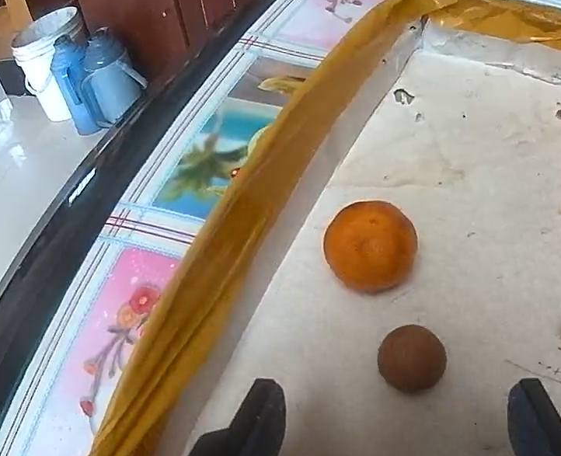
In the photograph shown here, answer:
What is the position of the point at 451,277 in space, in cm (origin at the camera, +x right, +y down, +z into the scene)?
(6.3, 1.8, 16.9)

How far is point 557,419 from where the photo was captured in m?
0.080

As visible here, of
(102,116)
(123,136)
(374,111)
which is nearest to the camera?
(374,111)

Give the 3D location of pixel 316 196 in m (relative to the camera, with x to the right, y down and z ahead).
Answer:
(0.015, -0.013, 0.201)

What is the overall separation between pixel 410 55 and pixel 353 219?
0.448 ft

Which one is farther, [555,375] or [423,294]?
[423,294]

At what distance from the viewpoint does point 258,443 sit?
9.4cm

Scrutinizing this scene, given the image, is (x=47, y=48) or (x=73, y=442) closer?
(x=73, y=442)

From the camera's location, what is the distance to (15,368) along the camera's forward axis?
0.588ft

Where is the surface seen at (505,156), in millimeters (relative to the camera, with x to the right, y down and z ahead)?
(104, -35, 204)

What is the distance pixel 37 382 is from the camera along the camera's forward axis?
174 mm

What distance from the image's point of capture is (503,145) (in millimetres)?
209

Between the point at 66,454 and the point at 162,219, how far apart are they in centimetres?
10.9

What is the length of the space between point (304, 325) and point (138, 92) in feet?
4.987

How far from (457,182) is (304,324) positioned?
0.306ft

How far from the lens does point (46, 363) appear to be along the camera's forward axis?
179mm

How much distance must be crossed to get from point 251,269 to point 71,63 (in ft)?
5.044

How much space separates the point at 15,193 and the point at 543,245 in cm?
174.5

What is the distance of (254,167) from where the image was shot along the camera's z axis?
15.7 cm

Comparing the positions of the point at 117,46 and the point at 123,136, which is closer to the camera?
the point at 123,136

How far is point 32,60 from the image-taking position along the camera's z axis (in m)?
1.510

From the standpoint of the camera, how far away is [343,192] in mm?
203

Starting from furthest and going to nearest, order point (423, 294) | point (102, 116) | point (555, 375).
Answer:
1. point (102, 116)
2. point (423, 294)
3. point (555, 375)
